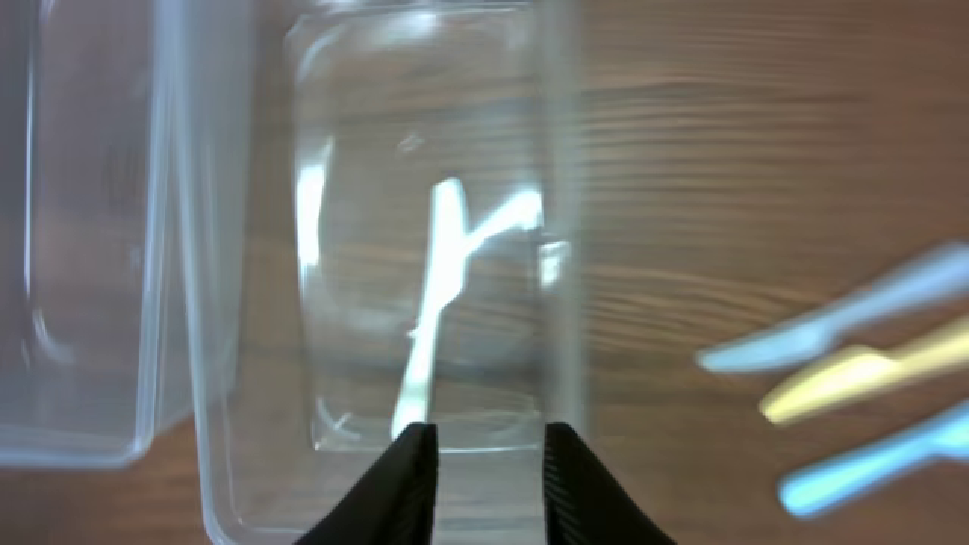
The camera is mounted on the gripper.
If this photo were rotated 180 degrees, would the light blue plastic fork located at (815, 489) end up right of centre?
no
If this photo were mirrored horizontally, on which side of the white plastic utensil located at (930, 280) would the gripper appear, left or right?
right
